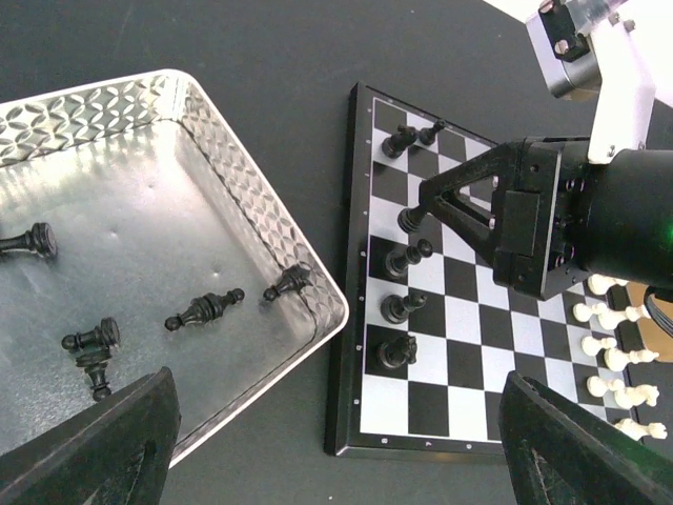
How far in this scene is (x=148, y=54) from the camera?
28.3 centimetres

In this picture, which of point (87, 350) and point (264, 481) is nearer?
point (87, 350)

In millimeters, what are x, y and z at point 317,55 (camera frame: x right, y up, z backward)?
(-19, 173, -355)

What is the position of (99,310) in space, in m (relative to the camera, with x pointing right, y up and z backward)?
(-0.125, -0.029, -0.213)

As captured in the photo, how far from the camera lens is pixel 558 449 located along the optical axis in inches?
2.72

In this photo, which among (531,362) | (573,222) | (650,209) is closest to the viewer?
(650,209)

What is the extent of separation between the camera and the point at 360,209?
29.7 centimetres

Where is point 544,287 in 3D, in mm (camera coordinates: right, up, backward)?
(89, -14, -178)

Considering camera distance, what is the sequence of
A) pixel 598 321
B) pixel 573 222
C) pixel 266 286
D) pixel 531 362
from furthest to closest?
pixel 598 321 > pixel 531 362 > pixel 266 286 > pixel 573 222

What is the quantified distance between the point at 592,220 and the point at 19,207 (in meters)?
0.278

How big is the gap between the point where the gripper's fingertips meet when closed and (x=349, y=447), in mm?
157

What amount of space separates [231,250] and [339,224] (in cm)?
8.4

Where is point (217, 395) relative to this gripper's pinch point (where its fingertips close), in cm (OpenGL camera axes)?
(-6.7, -4.3, -12.8)

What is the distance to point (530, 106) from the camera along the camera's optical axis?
1.577ft

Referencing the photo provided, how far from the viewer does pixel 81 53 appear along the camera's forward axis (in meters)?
0.262

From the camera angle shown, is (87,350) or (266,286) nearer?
(87,350)

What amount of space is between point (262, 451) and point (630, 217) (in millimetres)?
210

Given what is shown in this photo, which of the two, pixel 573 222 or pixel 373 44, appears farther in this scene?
pixel 373 44

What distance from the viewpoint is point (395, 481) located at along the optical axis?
0.251 meters

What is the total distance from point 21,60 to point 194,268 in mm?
162

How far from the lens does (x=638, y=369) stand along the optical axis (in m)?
0.382

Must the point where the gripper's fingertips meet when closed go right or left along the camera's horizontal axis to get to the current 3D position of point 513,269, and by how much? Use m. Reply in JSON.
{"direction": "right", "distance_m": 0.078}

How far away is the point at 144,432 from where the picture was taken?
7.8 cm

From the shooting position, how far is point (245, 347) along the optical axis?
9.39 inches

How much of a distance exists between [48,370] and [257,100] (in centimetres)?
22.1

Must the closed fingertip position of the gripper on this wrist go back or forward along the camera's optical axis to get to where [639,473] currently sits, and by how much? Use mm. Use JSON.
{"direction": "back", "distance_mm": 40}

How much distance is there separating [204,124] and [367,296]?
14.8 cm
